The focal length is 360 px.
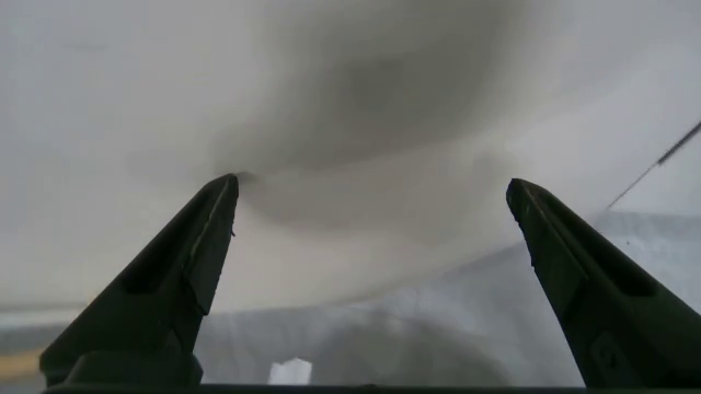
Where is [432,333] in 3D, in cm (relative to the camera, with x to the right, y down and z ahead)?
(16.2, 26.4, 68.9)

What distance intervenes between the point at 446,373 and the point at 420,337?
0.251 feet

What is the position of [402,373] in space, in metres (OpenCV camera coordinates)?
(0.105, 0.343, 0.691)

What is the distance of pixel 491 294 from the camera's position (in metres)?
0.659

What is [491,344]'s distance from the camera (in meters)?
0.640

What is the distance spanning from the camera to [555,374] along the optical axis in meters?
0.586

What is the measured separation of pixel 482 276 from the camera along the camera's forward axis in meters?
0.672

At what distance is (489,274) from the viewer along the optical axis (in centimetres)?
66.8

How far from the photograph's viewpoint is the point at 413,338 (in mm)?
701

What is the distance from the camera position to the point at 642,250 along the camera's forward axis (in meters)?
0.569

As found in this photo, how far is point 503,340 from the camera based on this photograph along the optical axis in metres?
0.633

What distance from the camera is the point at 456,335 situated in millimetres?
670

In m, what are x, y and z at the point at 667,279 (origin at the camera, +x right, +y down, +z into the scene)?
(0.495, 0.130, 0.551)
